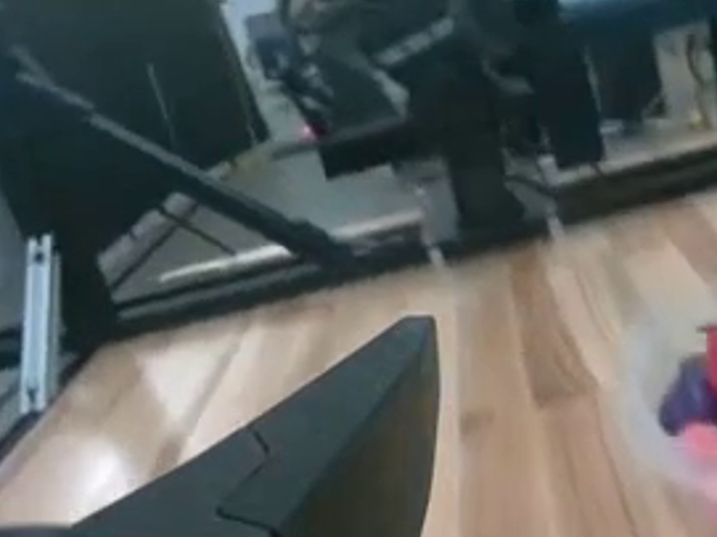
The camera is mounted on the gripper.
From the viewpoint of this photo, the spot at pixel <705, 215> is 67cm away.
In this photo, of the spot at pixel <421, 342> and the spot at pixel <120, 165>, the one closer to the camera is the spot at pixel <421, 342>.
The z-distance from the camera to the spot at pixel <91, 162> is 78cm.
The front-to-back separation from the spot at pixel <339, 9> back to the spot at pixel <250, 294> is 22cm.
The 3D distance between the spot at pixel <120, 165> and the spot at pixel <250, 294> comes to 15cm.
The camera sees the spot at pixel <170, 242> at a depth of 87cm.
